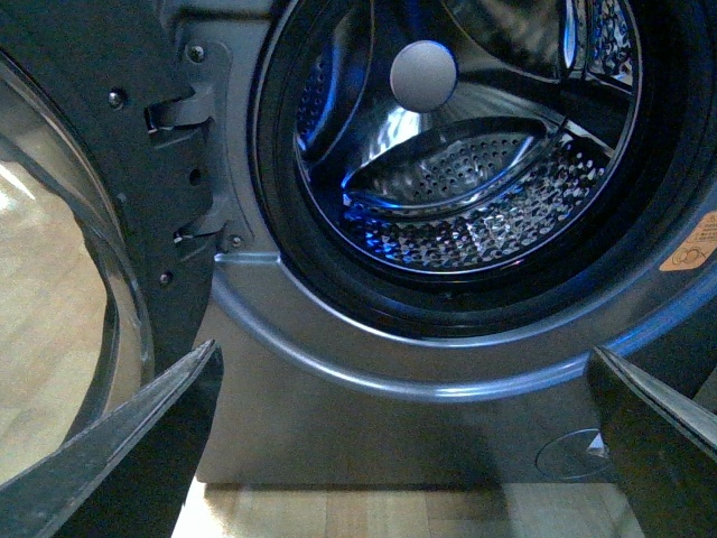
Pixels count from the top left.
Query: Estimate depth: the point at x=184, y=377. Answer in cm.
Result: The point at x=184, y=377 sits about 8.3 cm away.
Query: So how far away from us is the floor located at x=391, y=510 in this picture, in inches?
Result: Approximately 24.1 in.
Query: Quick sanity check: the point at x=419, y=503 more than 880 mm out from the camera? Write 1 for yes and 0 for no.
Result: 0
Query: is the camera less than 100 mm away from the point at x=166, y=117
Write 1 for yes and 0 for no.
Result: 0
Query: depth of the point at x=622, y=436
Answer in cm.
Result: Maybe 8.5 cm.
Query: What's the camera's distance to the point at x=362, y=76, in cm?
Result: Roughly 68.3 cm.
